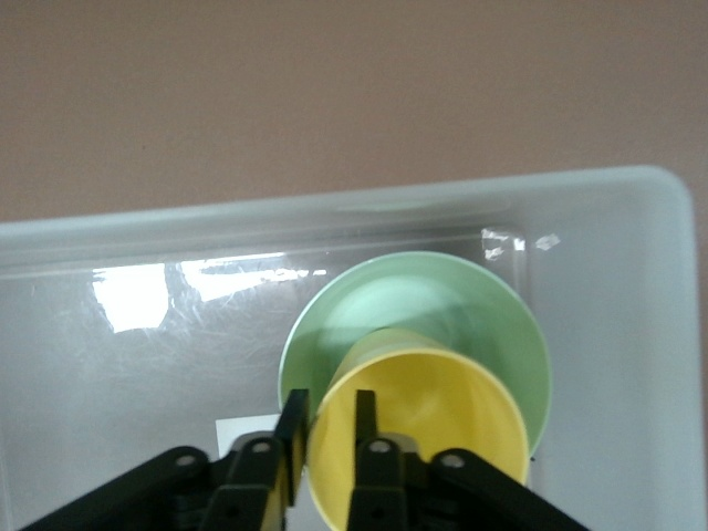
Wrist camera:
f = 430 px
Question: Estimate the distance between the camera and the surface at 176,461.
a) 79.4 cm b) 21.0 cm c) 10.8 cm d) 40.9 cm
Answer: c)

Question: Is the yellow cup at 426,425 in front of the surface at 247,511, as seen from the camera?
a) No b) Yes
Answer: a)

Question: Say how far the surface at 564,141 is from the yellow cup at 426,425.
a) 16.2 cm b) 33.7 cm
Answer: a)

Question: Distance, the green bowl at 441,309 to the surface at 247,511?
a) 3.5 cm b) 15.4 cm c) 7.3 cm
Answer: b)

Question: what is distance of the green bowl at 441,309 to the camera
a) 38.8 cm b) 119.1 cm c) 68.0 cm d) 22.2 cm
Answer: d)

